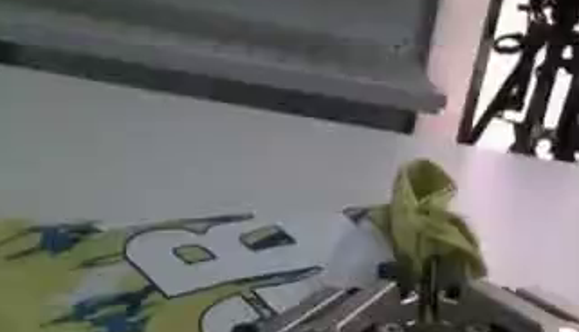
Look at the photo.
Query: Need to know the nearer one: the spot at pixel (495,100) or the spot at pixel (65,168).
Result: spot at pixel (65,168)
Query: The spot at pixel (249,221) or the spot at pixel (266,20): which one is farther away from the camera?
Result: spot at pixel (266,20)
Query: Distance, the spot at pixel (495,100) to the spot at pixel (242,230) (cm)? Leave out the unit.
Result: 110.2
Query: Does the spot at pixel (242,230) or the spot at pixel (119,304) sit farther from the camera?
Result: spot at pixel (242,230)
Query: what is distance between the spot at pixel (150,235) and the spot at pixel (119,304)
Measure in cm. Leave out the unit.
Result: 6.1
